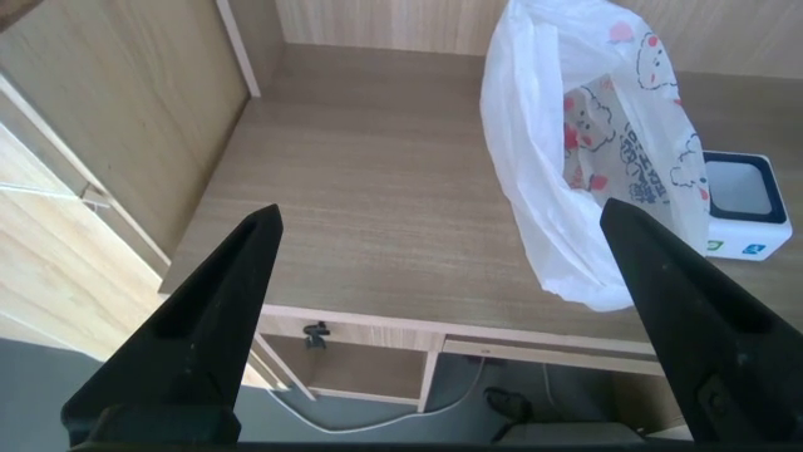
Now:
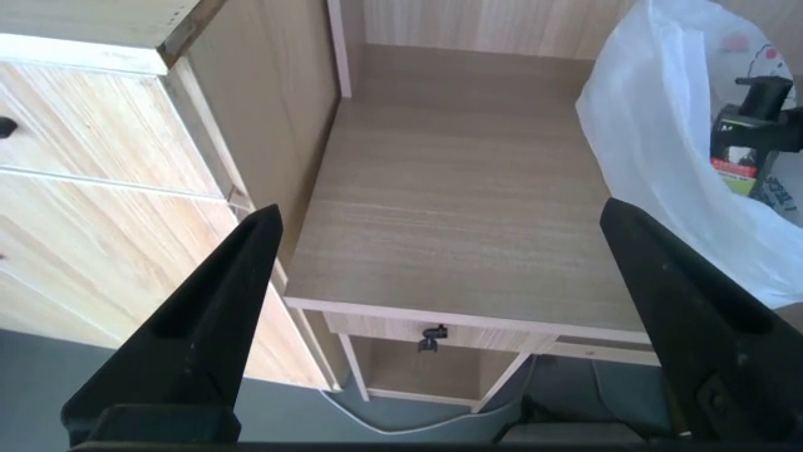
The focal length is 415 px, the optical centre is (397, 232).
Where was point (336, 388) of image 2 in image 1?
[282, 387]
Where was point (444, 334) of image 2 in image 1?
[326, 331]
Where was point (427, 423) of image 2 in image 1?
[372, 422]
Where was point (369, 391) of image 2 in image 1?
[311, 390]
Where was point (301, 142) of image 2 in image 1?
[192, 141]
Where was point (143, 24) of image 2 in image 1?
out of view
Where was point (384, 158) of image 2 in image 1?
[283, 157]
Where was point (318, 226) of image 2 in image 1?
[204, 223]
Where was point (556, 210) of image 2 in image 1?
[446, 207]
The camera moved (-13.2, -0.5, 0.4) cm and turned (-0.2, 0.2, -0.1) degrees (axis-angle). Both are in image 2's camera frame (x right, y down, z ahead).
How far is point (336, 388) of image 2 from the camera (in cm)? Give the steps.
Match in image 1: (282, 387)
Lens distortion: small
Corrected for the turn = (282, 387) rotated by (0.2, -0.2, 0.1) degrees = (280, 385)
Disparity in x = 280 - 336 = -56 px
Pixels from centre = 280 - 397 = -117 px
Depth = (focal length × move right - pixels from centre × move ahead) / disparity = (415 × (-13.2) - (-117) × 0.4) / (-56) = (-5478 - (-46.8)) / (-56) = -5431.2 / (-56) = 97.0 cm
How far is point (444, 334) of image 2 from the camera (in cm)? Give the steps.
Match in image 1: (326, 331)
Lens distortion: small
Corrected for the turn = (326, 331) rotated by (0.2, -0.2, 0.1) degrees = (324, 329)
Disparity in x = 324 - 444 = -120 px
Pixels from centre = 324 - 397 = -73 px
Depth = (focal length × move right - pixels from centre × move ahead) / disparity = (415 × (-13.2) - (-73) × 0.4) / (-120) = (-5478 - (-29.2)) / (-120) = -5448.8 / (-120) = 45.4 cm
